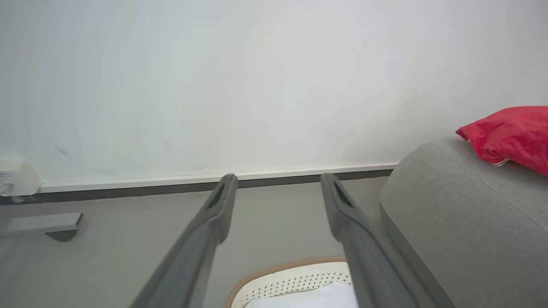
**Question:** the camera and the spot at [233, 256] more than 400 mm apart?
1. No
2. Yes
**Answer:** 2

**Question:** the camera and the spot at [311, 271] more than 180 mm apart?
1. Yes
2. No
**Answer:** 1

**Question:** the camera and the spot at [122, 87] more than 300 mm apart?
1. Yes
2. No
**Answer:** 1

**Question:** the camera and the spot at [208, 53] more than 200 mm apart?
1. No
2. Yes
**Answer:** 2

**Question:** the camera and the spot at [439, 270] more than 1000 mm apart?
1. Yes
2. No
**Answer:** 2

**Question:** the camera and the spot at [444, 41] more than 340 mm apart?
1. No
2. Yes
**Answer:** 2

